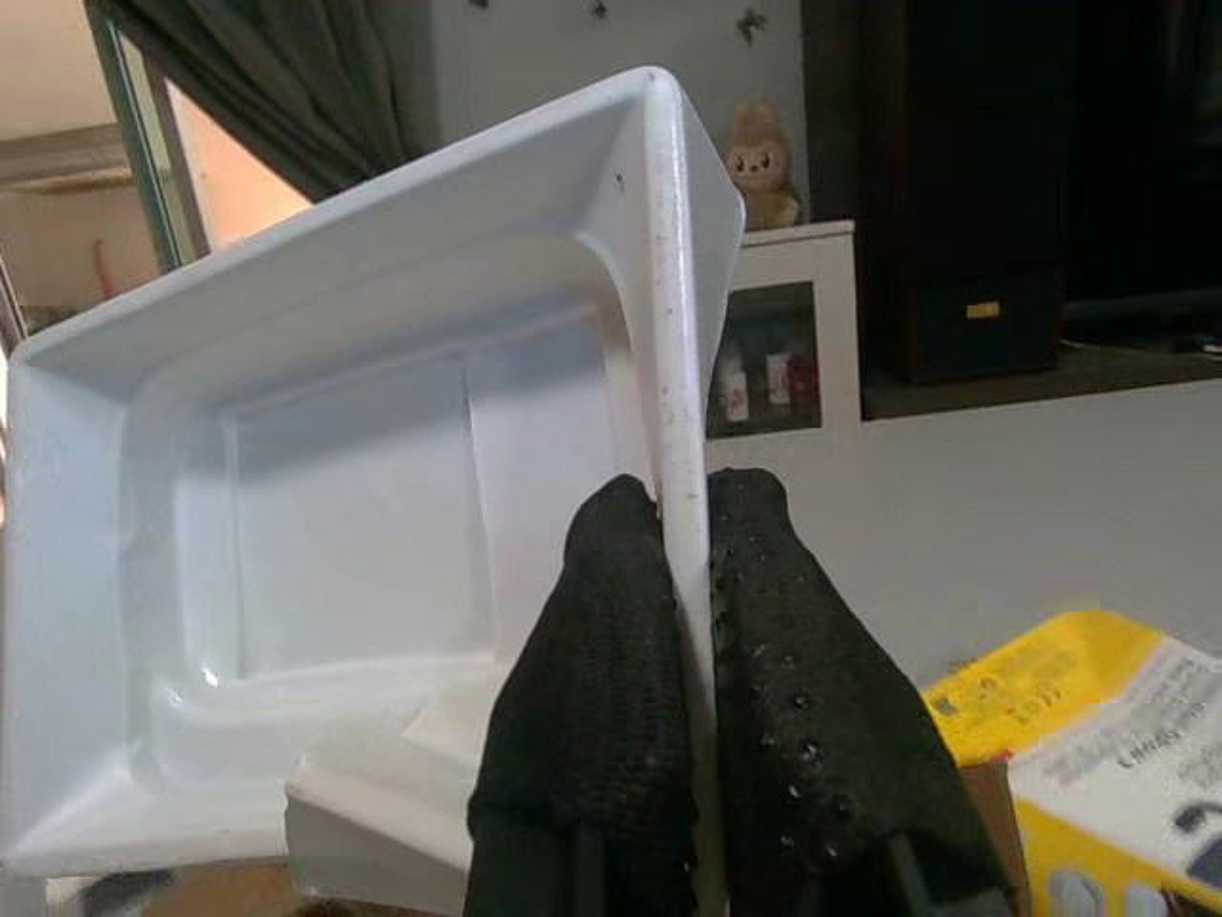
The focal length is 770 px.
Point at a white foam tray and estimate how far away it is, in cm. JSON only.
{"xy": [302, 467], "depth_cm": 18.4}
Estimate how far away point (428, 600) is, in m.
0.160
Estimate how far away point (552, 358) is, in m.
0.150
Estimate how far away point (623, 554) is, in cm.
7.4
